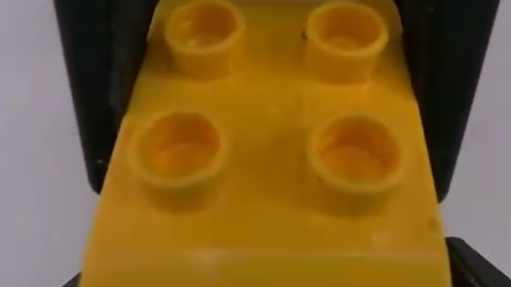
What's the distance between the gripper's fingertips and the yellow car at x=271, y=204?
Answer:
5.3 centimetres
